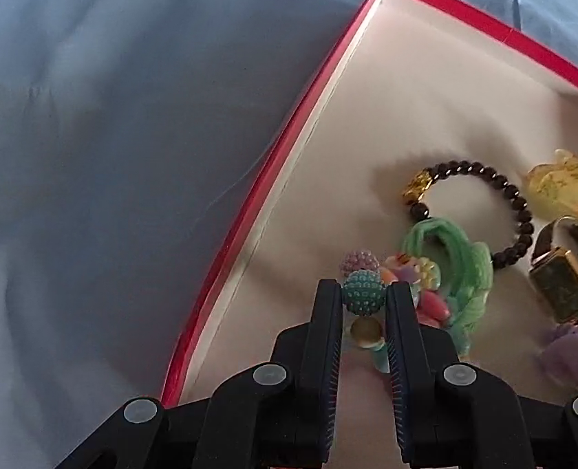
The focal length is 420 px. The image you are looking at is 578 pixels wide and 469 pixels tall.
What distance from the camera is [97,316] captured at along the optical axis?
0.507 feet

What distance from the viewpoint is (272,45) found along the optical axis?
24.0 cm

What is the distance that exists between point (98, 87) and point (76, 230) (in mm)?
91

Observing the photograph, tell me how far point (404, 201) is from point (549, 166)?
0.290 ft

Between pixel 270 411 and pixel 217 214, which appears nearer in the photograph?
pixel 270 411

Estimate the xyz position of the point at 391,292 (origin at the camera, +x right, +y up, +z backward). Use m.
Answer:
(0.027, -0.016, -0.113)

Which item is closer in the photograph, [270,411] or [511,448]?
[511,448]

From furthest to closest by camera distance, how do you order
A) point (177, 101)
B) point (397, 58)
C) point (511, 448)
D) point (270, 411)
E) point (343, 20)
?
point (343, 20) → point (397, 58) → point (177, 101) → point (270, 411) → point (511, 448)

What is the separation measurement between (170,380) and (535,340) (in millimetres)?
147

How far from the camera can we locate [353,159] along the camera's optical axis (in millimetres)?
190

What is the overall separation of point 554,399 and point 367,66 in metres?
0.198

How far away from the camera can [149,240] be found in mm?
172

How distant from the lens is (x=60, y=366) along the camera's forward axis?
0.473 feet

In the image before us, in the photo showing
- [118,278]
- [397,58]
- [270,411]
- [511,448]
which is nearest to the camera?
[511,448]

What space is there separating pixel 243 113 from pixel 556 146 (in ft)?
0.637

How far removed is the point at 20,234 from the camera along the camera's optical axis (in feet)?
0.551

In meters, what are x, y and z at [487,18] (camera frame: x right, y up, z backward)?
(0.134, 0.149, -0.242)

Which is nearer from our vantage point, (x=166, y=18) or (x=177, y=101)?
(x=177, y=101)

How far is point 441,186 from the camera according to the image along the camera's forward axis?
0.629 ft

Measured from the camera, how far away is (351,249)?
167mm

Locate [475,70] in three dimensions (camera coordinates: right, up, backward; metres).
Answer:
(0.122, 0.108, -0.246)

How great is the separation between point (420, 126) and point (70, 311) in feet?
0.622

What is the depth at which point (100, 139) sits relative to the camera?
19.7cm
